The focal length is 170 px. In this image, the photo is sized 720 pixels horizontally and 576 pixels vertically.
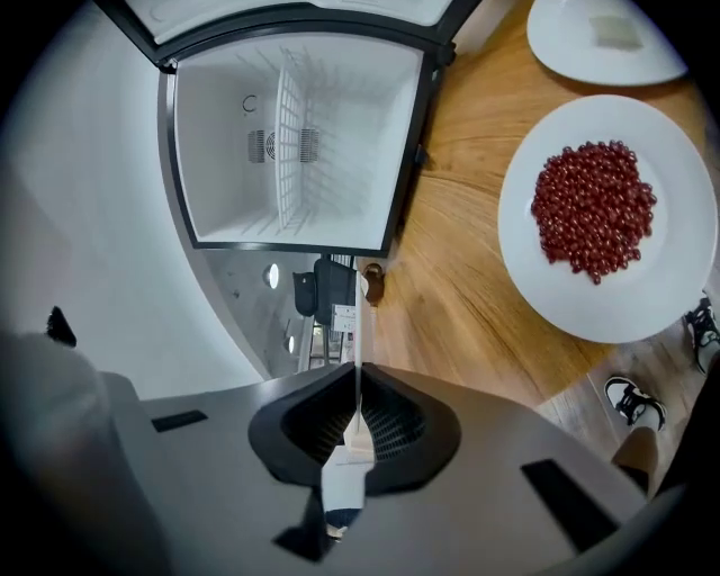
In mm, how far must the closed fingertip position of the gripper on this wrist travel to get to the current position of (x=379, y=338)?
393

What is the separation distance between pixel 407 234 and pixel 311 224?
0.750 feet

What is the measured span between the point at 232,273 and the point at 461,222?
3737 millimetres

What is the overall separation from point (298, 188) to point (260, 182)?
0.116 m

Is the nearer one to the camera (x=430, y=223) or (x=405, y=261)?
(x=430, y=223)

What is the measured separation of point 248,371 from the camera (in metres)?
2.466

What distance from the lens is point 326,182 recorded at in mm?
438

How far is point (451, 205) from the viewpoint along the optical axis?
0.200m

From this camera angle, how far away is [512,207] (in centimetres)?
10.5

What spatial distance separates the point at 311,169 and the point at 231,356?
9.533ft

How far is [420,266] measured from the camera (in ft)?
0.927

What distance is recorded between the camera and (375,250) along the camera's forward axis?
1.175 ft

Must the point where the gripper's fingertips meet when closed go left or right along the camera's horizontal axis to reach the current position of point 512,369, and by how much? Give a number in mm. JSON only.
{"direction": "right", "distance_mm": 134}

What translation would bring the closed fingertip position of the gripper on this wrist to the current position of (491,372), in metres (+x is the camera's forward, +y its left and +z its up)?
(0.021, -0.129, -0.032)

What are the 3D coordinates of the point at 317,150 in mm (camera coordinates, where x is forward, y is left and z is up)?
(378, 117, 354)

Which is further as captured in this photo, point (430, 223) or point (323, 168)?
point (323, 168)

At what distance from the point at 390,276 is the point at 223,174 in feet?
1.652

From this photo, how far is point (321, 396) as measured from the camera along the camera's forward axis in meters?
0.071

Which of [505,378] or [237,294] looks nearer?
[505,378]

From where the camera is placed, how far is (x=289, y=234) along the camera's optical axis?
1.112 feet

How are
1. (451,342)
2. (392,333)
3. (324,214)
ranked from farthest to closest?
1. (324,214)
2. (392,333)
3. (451,342)

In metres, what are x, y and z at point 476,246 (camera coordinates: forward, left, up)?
(0.161, -0.123, 0.039)

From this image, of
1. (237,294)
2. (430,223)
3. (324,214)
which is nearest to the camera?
(430,223)

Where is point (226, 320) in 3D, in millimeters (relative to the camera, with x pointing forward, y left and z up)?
(1699, 1610, -438)

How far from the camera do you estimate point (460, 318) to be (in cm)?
18.0

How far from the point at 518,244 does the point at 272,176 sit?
548 millimetres

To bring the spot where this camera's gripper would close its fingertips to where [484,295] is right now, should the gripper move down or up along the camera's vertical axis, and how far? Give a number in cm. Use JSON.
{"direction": "up", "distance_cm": 4.1}
